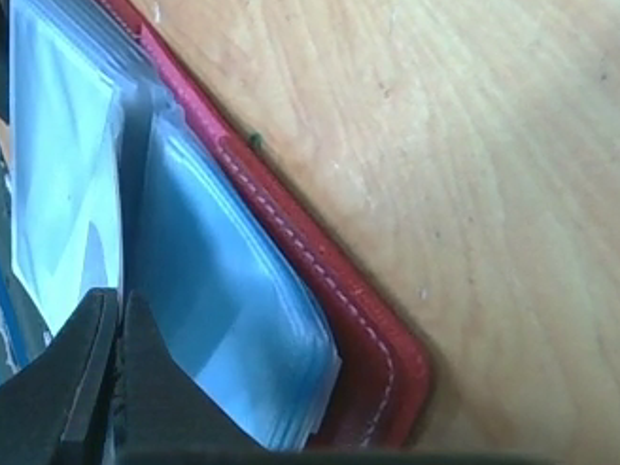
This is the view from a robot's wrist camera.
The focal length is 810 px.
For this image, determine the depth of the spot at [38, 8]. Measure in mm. 185 millimeters
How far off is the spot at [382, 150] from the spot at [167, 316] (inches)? 2.7 inches
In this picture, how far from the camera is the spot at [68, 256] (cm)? 19.8 centimeters
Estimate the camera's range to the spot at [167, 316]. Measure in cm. 16.5 centimeters
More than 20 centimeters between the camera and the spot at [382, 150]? No
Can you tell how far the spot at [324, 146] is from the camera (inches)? 5.1 inches
